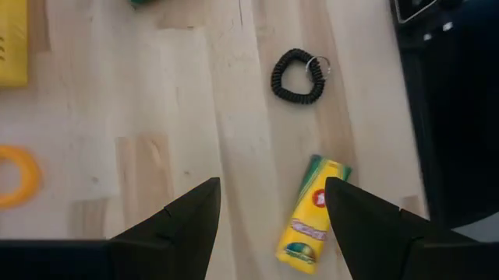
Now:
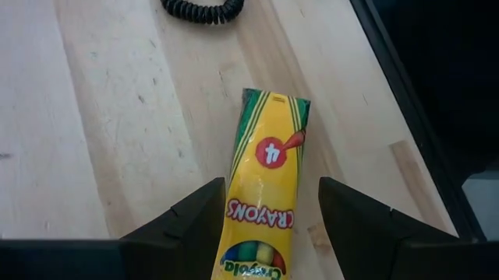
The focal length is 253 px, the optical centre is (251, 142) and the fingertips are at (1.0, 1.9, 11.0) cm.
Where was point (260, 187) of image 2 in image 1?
[311, 216]
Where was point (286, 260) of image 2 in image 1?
[317, 256]
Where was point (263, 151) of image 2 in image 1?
[317, 196]
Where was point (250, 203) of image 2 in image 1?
[304, 223]
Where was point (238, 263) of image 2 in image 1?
[292, 251]
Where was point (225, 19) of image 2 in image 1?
[309, 101]
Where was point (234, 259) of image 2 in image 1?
[290, 249]
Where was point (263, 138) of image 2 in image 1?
[318, 188]
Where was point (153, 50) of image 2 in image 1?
[262, 117]
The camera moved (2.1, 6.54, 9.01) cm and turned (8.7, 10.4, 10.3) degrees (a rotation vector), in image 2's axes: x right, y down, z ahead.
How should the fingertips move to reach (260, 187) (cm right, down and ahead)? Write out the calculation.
In image 1: (311, 216)
Lens distortion: small
Without the rotation = (311, 216) rotated by (-8.7, -10.4, -10.3) degrees = (282, 248)
Parallax in y = 248 - 187 = 61 px
Pixels from centre = 248 - 142 = 106 px
Depth = (focal length * move down - pixels from centre * move ahead) / parallax = (253 * 6.54 - 106 * 9.01) / 61 = (1654.62 - 955.06) / 61 = 699.56 / 61 = 11.5 cm
Right of the camera = (x - centre x) * depth / focal length = (260 - 251) * 11.5 / 253 = 0.4 cm
Down from the camera = (y - centre y) * depth / focal length = (187 - 142) * 11.5 / 253 = 2.0 cm
Offset = (right, down, depth) - fingertips = (0.4, 2.0, 11.5) - (1.0, 1.9, 11.0) = (-0.6, 0.1, 0.5) cm
Between the fingers? yes
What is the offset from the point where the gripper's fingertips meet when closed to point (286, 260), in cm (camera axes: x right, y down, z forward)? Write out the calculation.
In image 1: (317, 256)
Lens distortion: small
Without the rotation = (317, 256) rotated by (-8.7, -10.4, -10.3) degrees = (297, 290)
Parallax in y = 290 - 260 = 30 px
Pixels from centre = 290 - 142 = 148 px
Depth = (focal length * move down - pixels from centre * move ahead) / parallax = (253 * 6.54 - 148 * 9.01) / 30 = (1654.62 - 1333.48) / 30 = 321.14 / 30 = 10.7 cm
Right of the camera = (x - centre x) * depth / focal length = (286 - 251) * 10.7 / 253 = 1.5 cm
Down from the camera = (y - centre y) * depth / focal length = (260 - 142) * 10.7 / 253 = 5.0 cm
Offset = (right, down, depth) - fingertips = (1.5, 5.0, 10.7) - (1.0, 1.9, 11.0) = (0.5, 3.1, -0.3) cm
Between the fingers? no
